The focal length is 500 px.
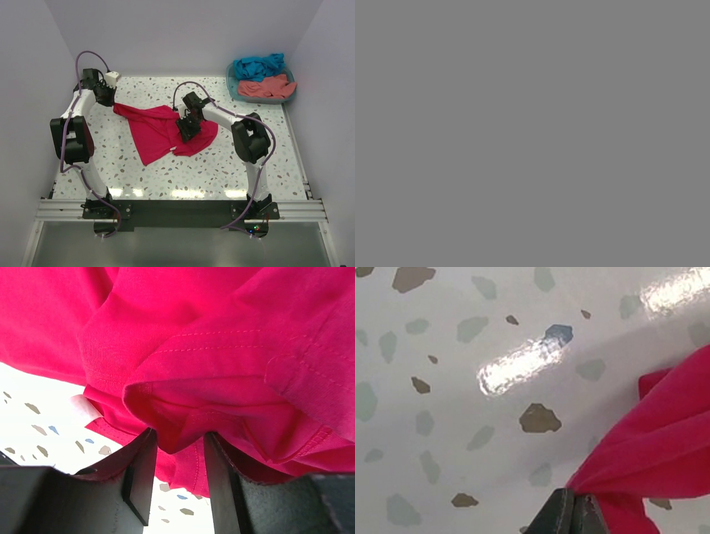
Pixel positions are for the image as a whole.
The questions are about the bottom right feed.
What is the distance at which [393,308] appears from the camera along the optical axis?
0.804ft

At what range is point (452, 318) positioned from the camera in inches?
9.49

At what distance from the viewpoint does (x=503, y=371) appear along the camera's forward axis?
240 mm

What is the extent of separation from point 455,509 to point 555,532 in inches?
6.10

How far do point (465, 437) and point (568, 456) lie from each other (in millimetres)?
51

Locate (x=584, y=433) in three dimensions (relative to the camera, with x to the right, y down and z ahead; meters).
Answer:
(0.025, 0.016, 0.238)

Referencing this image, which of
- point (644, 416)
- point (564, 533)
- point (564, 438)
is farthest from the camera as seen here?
point (564, 438)

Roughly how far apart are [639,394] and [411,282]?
0.118m

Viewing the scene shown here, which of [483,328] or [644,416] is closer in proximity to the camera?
[644,416]

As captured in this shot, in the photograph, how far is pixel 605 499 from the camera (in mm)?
154

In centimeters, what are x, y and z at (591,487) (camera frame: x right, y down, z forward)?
(1.8, 2.7, 15.2)

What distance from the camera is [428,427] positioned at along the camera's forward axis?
0.819 feet

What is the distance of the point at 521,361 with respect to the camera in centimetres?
23.8

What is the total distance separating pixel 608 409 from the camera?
9.22 inches

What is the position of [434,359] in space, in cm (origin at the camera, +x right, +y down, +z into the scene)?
(-4.5, -1.9, 24.5)

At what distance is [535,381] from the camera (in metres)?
0.238

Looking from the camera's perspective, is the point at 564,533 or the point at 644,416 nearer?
the point at 564,533

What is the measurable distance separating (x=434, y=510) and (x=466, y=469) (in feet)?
0.089

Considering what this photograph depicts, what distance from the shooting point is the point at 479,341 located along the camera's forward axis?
24.0 centimetres

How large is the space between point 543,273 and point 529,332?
0.028 meters

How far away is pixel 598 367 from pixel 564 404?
0.024 metres

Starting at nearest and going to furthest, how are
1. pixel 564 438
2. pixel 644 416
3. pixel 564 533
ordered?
pixel 564 533 → pixel 644 416 → pixel 564 438
